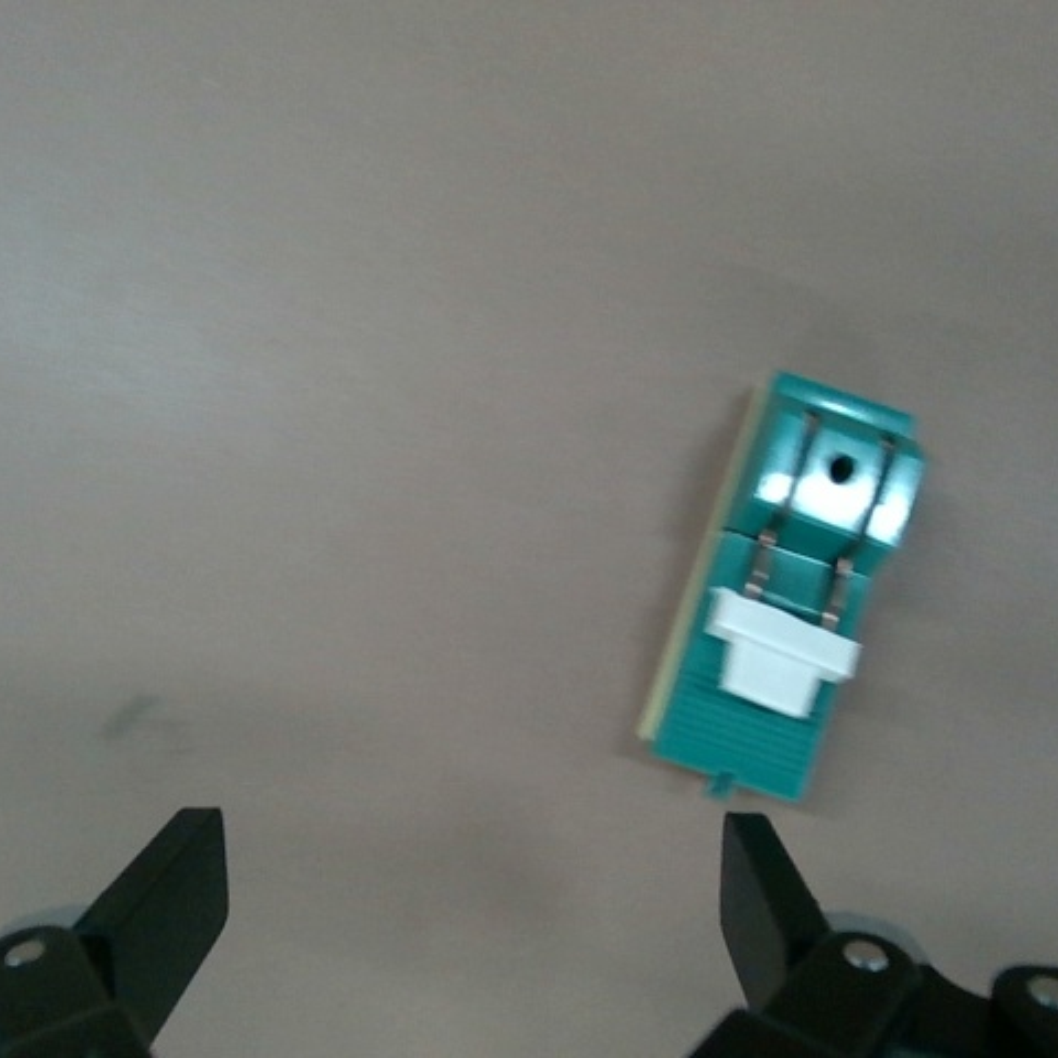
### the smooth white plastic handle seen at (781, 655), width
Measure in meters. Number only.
0.026

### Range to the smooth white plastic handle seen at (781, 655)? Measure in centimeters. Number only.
22.5

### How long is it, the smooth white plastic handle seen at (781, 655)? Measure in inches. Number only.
1.4

